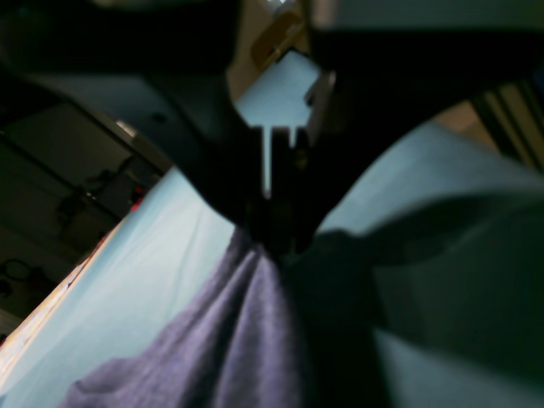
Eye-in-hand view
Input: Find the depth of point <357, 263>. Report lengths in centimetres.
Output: roughly 11.2 cm
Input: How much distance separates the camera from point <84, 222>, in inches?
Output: roughly 136.3 in
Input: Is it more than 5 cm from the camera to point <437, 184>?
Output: yes
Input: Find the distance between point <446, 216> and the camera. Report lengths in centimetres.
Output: roughly 9.9 cm
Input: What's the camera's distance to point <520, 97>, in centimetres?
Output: roughly 46.6 cm
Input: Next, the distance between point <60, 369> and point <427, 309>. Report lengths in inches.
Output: roughly 13.1 in
